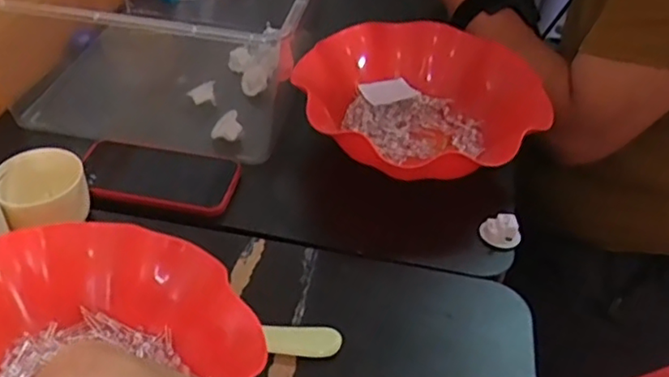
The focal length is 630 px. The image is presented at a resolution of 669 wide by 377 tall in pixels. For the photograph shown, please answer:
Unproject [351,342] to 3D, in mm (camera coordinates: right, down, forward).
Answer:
(12, 108, 438)

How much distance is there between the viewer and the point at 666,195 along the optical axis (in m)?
0.668

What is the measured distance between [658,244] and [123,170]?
56.0 centimetres

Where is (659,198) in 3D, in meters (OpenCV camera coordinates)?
(0.344, 0.010, 0.670)

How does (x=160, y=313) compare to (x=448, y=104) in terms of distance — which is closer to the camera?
(x=160, y=313)

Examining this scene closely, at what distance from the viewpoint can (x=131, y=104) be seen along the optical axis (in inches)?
24.42

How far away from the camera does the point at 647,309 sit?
686mm

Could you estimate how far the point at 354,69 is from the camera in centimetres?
63.3

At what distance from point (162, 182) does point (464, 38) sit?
341 mm

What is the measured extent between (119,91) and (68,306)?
10.26 inches

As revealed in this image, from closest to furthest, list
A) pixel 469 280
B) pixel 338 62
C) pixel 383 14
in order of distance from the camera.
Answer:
pixel 469 280 < pixel 338 62 < pixel 383 14

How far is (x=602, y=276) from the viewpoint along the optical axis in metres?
0.697

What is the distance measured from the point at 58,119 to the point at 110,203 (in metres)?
0.147

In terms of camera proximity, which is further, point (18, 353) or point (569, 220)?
point (569, 220)

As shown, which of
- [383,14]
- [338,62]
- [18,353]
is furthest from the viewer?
[383,14]

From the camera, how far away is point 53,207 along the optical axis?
1.563 ft

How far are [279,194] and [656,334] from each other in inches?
17.80

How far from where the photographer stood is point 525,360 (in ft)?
1.427

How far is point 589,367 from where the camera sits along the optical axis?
0.738 meters

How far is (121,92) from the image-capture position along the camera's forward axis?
616mm

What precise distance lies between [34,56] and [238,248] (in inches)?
12.11

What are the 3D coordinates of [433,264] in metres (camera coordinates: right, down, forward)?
(0.079, 0.061, 0.502)

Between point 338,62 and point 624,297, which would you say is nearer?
point 338,62
